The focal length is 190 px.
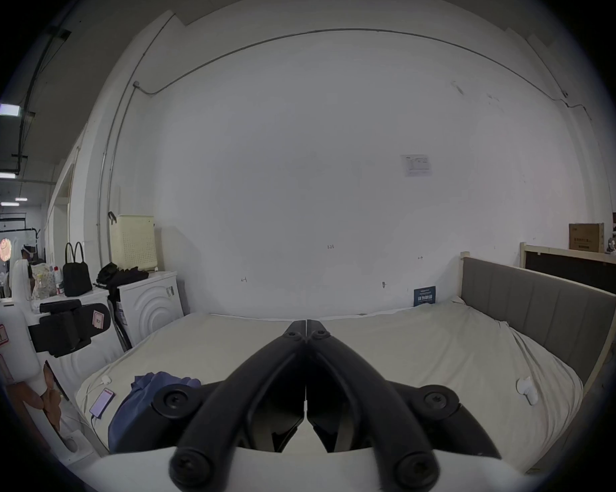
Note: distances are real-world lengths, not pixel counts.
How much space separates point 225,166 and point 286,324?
123.3 centimetres

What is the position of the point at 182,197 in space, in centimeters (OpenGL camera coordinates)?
(-109.6, 41.7, -139.0)

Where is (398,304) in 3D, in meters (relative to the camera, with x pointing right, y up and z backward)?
(0.629, -0.408, -1.189)

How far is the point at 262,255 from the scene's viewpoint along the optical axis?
1.303 meters

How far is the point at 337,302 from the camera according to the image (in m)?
1.245

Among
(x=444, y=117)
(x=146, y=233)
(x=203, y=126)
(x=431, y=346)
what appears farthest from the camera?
(x=203, y=126)

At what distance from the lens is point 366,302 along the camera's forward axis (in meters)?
1.218

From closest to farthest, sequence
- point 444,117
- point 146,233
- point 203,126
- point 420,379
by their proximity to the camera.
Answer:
point 420,379, point 444,117, point 146,233, point 203,126

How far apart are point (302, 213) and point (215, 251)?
738 mm

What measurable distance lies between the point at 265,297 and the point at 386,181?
1166 millimetres

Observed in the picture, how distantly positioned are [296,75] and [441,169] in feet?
4.545

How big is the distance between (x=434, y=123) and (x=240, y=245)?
176.7 cm

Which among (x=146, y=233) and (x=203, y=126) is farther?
(x=203, y=126)

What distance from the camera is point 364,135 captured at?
114.3 cm

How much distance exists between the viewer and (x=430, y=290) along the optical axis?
3.767 feet

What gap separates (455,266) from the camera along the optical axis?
1.105 meters

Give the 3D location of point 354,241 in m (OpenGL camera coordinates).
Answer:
(0.303, 0.026, -1.211)

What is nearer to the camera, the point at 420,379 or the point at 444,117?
the point at 420,379

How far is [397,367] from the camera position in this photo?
591 mm

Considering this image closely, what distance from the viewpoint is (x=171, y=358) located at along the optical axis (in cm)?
65.8

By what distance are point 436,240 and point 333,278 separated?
768mm

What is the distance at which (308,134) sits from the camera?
3.931 feet
